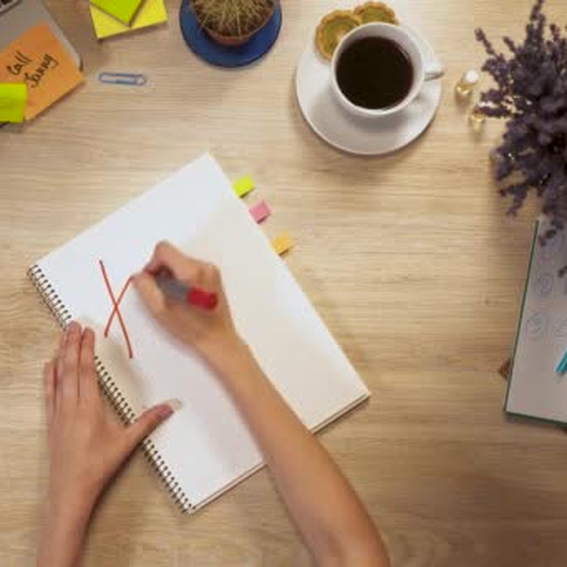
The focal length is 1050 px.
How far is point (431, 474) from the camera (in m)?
1.070
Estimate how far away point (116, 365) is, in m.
1.081
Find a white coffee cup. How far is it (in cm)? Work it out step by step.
Position in the image: (413, 57)
Endpoints: (332, 78), (438, 62)
Size in the image = sqrt((438 - 332)^2 + (78 - 62)^2) = 107 px
Real size: about 10.3 cm
Depth = focal length * real size / size in the image = 1050 * 10.3 / 107 = 101.1 cm
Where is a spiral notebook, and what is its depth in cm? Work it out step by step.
Position in the image: (169, 365)
Endpoints: (120, 209), (259, 465)
Size in the image = sqrt((259 - 120)^2 + (465 - 209)^2) = 291 px
Real size: about 29.7 cm
Depth = focal length * real size / size in the image = 1050 * 29.7 / 291 = 107.2 cm
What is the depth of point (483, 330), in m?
1.080
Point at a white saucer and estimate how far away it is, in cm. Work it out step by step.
Position in the image: (360, 126)
Endpoints: (297, 95), (428, 125)
Size in the image = sqrt((428 - 297)^2 + (125 - 95)^2) = 134 px
Real size: about 13.7 cm
Depth = focal length * real size / size in the image = 1050 * 13.7 / 134 = 107.4 cm
